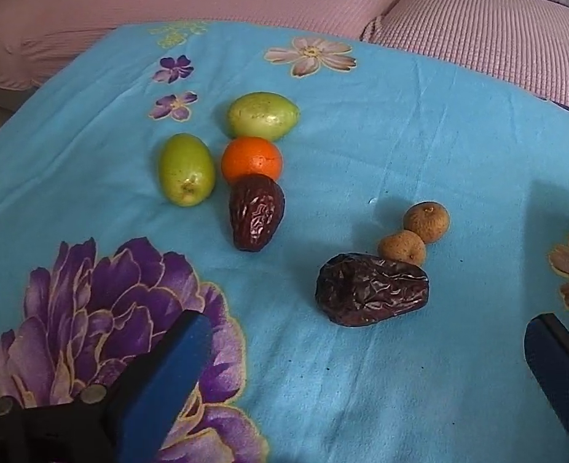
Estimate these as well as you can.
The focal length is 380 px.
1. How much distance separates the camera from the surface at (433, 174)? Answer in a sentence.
The distance from the camera to the surface at (433, 174) is 24.3 cm.
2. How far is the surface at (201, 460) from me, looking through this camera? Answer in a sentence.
The surface at (201, 460) has a depth from the camera of 14.9 cm.
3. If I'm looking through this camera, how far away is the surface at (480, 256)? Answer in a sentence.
The picture puts the surface at (480, 256) at a depth of 20.3 cm.
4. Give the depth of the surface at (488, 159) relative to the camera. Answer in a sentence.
The camera sees the surface at (488, 159) at a depth of 24.9 cm.
